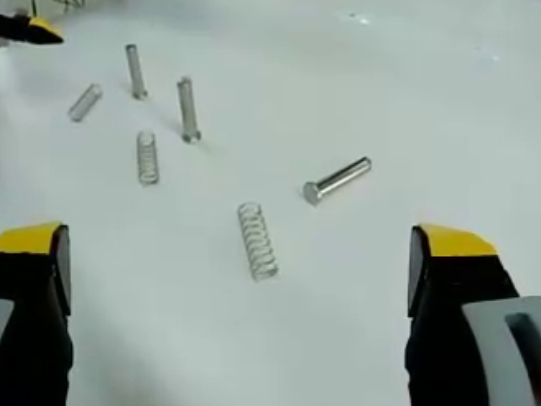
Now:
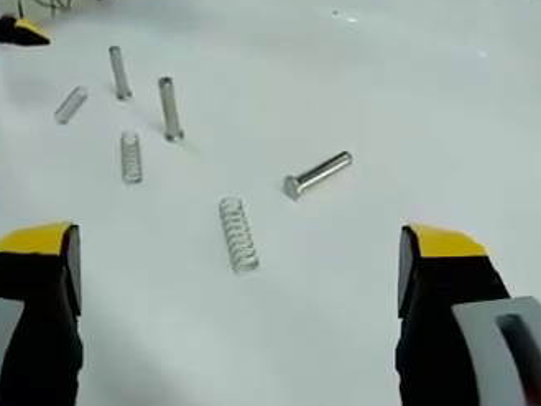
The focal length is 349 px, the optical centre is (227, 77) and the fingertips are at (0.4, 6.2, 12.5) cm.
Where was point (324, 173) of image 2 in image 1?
[344, 179]
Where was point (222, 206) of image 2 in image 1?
[241, 211]
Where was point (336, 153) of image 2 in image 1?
[356, 159]
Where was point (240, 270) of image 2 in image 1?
[259, 277]
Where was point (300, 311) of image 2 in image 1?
[316, 318]
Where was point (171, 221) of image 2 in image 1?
[188, 224]
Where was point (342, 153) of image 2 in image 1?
[362, 159]
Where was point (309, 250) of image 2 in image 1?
[328, 256]
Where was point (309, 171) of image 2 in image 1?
[329, 177]
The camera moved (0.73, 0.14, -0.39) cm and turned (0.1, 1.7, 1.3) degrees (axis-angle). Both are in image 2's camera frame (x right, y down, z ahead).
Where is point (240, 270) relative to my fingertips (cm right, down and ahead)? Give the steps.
Match in image 1: (259, 277)
Lens distortion: too large to triangulate
Depth ≈ 18.7 cm
Right of the camera ≈ 0.8 cm
Down from the camera ≈ 11.6 cm
Offset = (right, down, depth) − fingertips = (0.8, 11.6, 18.7) − (0.4, 6.2, 12.5) = (0.4, 5.4, 6.2) cm
Between the fingers? no
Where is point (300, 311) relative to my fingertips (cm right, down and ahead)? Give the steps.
Match in image 1: (316, 318)
Lens distortion: too large to triangulate
Depth ≈ 15.8 cm
Right of the camera ≈ 4.0 cm
Down from the camera ≈ 13.0 cm
Offset = (right, down, depth) − fingertips = (4.0, 13.0, 15.8) − (0.4, 6.2, 12.5) = (3.6, 6.8, 3.3) cm
Between the fingers? no
